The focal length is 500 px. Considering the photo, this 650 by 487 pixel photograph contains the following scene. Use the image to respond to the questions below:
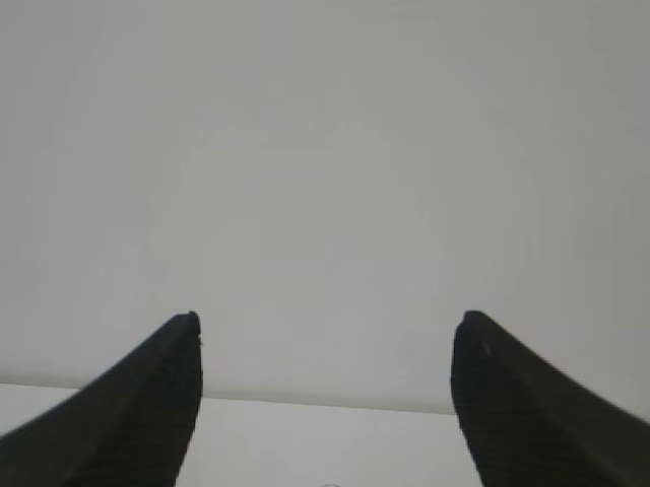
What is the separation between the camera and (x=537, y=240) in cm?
56.7

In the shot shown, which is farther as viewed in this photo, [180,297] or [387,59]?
[180,297]

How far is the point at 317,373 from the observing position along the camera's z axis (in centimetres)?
68.4

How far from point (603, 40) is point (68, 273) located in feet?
2.224

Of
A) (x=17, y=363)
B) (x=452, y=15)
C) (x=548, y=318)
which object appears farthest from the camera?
(x=17, y=363)

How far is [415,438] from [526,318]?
0.206 metres

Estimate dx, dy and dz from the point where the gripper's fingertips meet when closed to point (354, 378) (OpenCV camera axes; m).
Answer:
(0.039, 0.184, 0.559)

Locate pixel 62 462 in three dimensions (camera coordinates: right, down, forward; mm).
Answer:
(-34, 30, 64)

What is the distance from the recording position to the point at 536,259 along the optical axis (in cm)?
57.7

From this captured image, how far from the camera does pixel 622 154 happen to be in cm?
51.9

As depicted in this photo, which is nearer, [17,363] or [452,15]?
[452,15]

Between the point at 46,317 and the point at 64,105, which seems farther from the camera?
the point at 46,317

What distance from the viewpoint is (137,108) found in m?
0.564

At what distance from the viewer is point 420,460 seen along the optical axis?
1.979 ft

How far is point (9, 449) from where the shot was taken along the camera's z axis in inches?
2.65

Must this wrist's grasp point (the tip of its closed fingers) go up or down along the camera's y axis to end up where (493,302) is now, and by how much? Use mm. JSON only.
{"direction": "down", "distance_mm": 69}

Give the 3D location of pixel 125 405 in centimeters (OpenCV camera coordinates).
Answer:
(-3.2, 2.9, 8.0)

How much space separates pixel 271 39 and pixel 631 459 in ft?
1.689

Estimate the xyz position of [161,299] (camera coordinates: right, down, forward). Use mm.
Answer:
(-220, 100, 668)

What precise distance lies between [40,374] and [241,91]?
0.530 meters

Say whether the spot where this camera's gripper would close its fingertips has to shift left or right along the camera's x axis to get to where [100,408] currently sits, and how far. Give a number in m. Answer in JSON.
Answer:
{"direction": "left", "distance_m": 0.034}

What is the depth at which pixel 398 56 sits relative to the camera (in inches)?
20.04

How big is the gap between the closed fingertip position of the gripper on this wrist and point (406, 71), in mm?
441

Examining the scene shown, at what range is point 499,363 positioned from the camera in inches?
3.61

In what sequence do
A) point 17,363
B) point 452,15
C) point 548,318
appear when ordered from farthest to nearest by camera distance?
point 17,363, point 548,318, point 452,15

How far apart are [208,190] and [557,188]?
39.3cm

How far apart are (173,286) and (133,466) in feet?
1.972
